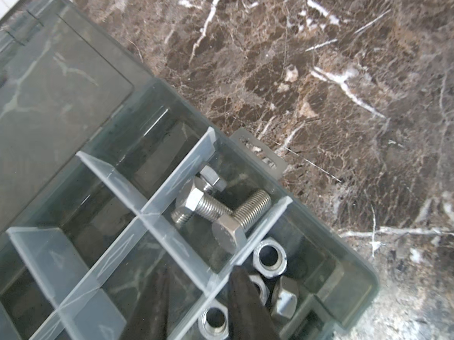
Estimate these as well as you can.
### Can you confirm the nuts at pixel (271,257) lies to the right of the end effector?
yes

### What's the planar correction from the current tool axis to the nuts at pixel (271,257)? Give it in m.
0.056 m right, 0.080 m down

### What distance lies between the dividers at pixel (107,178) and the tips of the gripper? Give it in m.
0.106 m

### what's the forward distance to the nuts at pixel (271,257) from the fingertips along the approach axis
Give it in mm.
75 mm

